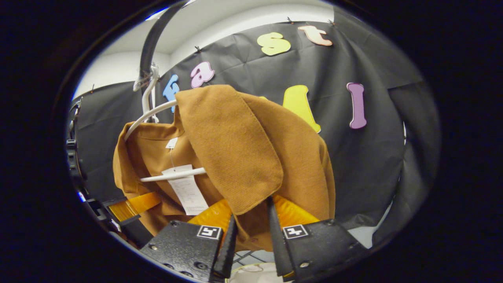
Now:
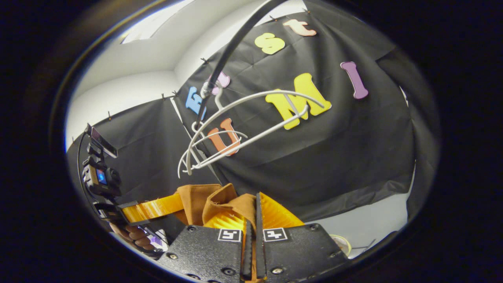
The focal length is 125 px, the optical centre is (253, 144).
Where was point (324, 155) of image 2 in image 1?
hidden
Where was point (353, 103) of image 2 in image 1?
[347, 131]
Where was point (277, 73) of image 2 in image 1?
[269, 78]
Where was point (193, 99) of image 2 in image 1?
[171, 88]
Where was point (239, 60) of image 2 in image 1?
[232, 55]
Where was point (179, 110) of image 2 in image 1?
[155, 97]
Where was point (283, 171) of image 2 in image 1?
hidden
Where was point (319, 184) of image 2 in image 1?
hidden
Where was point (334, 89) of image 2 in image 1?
[329, 111]
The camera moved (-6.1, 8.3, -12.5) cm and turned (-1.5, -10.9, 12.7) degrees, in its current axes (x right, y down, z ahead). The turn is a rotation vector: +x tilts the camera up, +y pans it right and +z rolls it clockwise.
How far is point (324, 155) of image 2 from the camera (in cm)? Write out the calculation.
Same point in image 1: hidden, so can't triangulate
Estimated depth ≈ 79.3 cm
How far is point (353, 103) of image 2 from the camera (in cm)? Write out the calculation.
Same point in image 1: (347, 131)
Lens distortion: too large to triangulate
Estimated depth ≈ 55.9 cm
